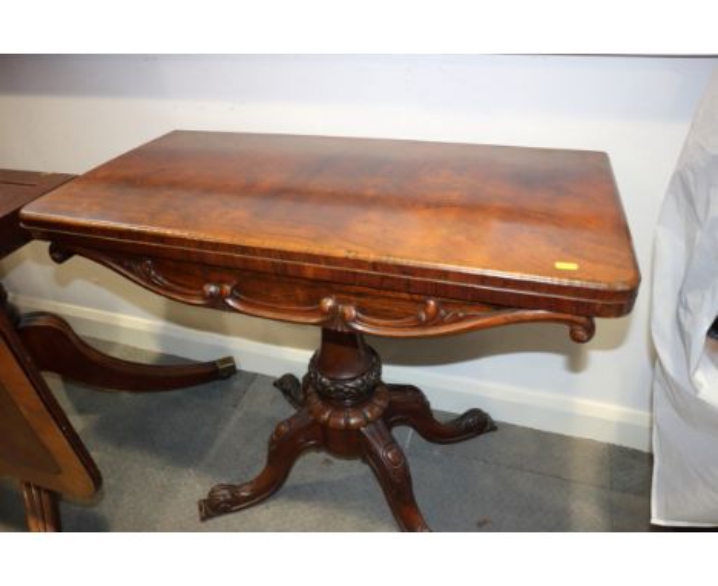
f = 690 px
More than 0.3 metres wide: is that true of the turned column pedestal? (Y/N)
Y

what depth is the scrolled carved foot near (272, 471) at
Around 1.29 metres.

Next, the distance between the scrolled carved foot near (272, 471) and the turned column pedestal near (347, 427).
I get 0.19 metres.

